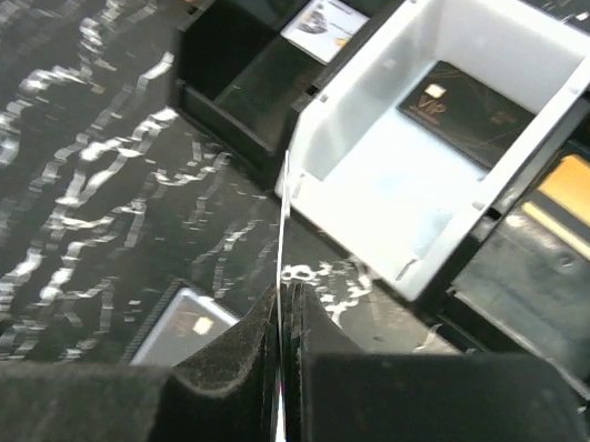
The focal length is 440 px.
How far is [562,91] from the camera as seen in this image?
0.799 feet

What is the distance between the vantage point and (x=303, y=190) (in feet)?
0.970

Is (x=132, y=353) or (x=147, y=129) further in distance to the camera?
(x=147, y=129)

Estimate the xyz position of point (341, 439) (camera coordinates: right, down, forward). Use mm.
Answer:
(3, 15, 30)

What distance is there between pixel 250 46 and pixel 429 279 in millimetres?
240

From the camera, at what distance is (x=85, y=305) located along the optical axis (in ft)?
1.126

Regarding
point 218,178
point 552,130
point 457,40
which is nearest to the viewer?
point 552,130

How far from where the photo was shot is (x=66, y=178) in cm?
38.5

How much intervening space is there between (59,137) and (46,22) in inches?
5.33

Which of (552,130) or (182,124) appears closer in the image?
(552,130)

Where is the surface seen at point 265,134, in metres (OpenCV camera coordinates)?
(-0.024, -0.069, 0.355)

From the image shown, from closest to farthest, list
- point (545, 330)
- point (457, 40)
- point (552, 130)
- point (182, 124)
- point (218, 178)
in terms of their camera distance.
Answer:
point (552, 130)
point (545, 330)
point (457, 40)
point (218, 178)
point (182, 124)

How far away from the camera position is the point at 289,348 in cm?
8.7

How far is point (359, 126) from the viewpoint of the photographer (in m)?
0.320

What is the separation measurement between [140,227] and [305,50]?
19.9cm

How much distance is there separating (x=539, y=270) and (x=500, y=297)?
3.2 cm

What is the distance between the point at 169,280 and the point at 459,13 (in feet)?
0.921

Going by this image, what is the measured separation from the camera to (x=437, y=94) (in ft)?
1.093

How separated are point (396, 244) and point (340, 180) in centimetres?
8.7

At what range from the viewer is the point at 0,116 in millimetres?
422

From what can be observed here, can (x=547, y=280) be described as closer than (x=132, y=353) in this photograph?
Yes

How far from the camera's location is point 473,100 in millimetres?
326

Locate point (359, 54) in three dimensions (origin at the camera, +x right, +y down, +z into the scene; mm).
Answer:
(40, -103, 276)
